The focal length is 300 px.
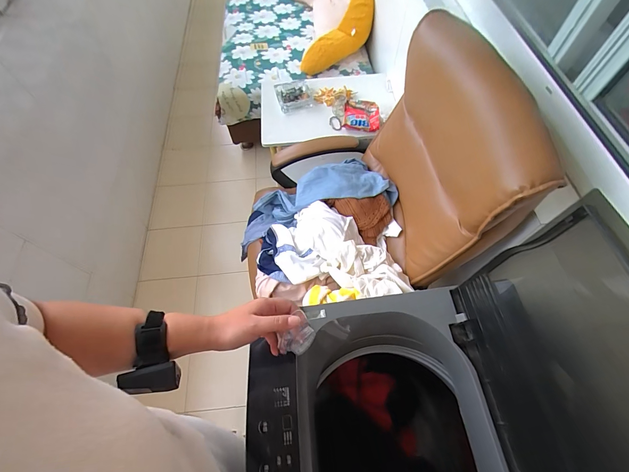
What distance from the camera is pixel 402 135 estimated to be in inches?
38.17

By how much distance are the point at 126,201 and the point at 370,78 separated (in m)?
1.31

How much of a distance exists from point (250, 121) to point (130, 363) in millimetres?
1615

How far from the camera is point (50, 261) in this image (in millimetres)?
1034

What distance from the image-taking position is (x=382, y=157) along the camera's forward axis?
105.6cm

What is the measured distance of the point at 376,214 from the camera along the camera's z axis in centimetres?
90.7

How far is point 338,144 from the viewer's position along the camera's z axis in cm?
111.4

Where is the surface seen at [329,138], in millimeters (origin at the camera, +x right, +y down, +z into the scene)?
(55, -352, 1104)

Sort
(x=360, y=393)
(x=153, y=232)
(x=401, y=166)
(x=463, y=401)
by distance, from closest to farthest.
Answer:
1. (x=463, y=401)
2. (x=360, y=393)
3. (x=401, y=166)
4. (x=153, y=232)

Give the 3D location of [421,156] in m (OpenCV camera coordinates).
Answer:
(0.336, -0.247, 0.954)

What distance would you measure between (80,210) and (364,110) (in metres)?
1.29

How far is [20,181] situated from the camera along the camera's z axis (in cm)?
118.4

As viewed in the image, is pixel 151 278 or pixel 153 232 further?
pixel 153 232

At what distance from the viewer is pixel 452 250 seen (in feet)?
2.31

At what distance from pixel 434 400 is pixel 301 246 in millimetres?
582

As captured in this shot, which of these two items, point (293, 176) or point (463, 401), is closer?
point (463, 401)

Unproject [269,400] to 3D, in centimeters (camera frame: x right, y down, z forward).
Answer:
(-9.8, 35.5, 65.8)

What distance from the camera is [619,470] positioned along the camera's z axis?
0.49 meters

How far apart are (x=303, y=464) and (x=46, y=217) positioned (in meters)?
1.40

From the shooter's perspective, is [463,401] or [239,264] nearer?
[463,401]

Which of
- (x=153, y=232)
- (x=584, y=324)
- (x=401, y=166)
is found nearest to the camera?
(x=584, y=324)

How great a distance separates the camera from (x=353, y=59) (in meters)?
1.83

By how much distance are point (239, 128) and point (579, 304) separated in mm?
1745
